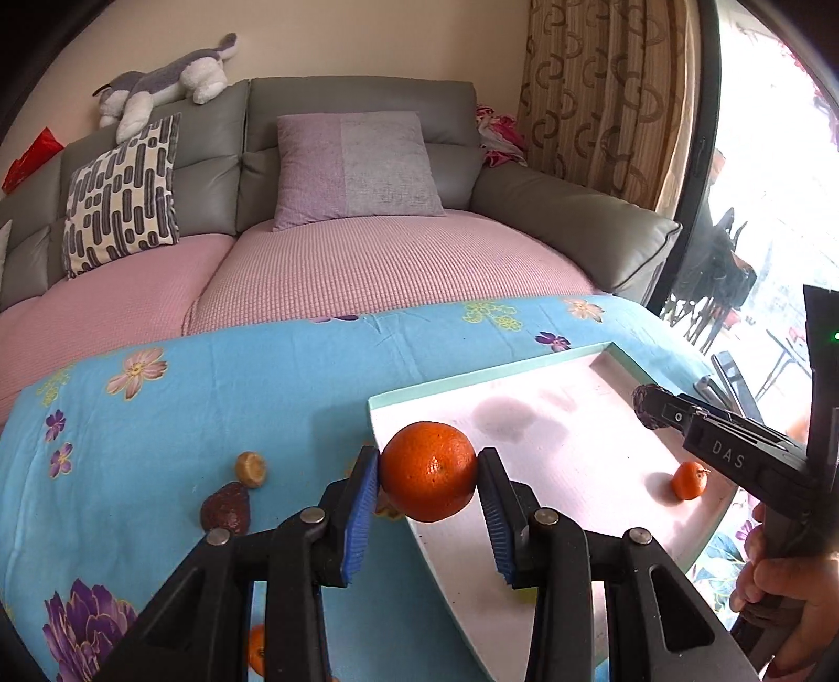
First claim: the small tan fruit at (x=251, y=470) is nearer the camera than the small orange at (x=429, y=462). Second claim: the small orange at (x=429, y=462) is nearer the camera than the small tan fruit at (x=251, y=470). Which is true, the first claim or the second claim? -> the second claim
If the image were flipped horizontally, which would be further left, the small orange at (x=429, y=462) or the small tan fruit at (x=251, y=470)? -> the small orange
After a horizontal flip of the picture, which one should I tell a viewer is the rightmost, the small orange at (x=429, y=462) or the small tan fruit at (x=251, y=470)? -> the small tan fruit
